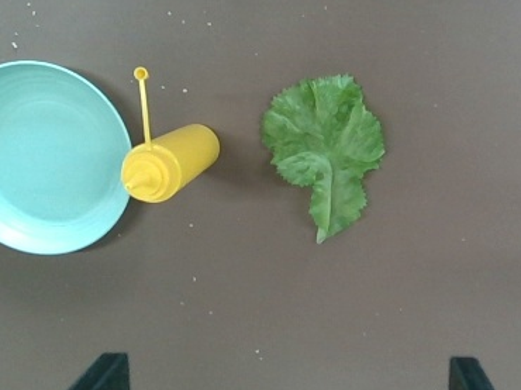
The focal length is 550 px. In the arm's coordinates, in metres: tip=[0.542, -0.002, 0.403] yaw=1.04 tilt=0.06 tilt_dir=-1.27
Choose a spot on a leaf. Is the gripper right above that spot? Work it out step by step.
Leaf: at (321, 134)
Where the gripper would land: (331, 168)
Gap right in the image ≈ -0.009 m
Gap up in the image ≈ 0.034 m
Image right, in the arm's axes = (cos(yaw), sin(yaw)) = (cos(1.04), sin(1.04)) = (0.506, 0.862)
Image up, in the arm's axes = (-sin(yaw), cos(yaw)) = (-0.862, 0.506)
Move = gap right × image right + gap up × image up = -0.009 × (0.506, 0.862) + 0.034 × (-0.862, 0.506) = (-0.034, 0.009) m
Target = tip + move = (0.542, -0.002) + (-0.034, 0.009) = (0.508, 0.007) m
Distance to move = √((-0.034)² + 0.009²) = 0.035 m
Lined up (within 0.02 m)? 0.035 ≥ 0.02, so no
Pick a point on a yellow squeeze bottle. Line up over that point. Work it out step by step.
Yellow squeeze bottle: at (168, 161)
Where the gripper would land: (331, 168)
Gap right in the image ≈ -0.122 m
Gap up in the image ≈ 0.027 m
Image right, in the arm's axes = (cos(yaw), sin(yaw)) = (cos(1.04), sin(1.04)) = (0.506, 0.862)
Image up, in the arm's axes = (-sin(yaw), cos(yaw)) = (-0.862, 0.506)
Move = gap right × image right + gap up × image up = -0.122 × (0.506, 0.862) + 0.027 × (-0.862, 0.506) = (-0.085, -0.092) m
Target = tip + move = (0.542, -0.002) + (-0.085, -0.092) = (0.457, -0.094) m
Distance to move = √((-0.085)² + (-0.092)²) = 0.125 m
Lined up before moving (within 0.02 m)? 0.125 ≥ 0.02, so no
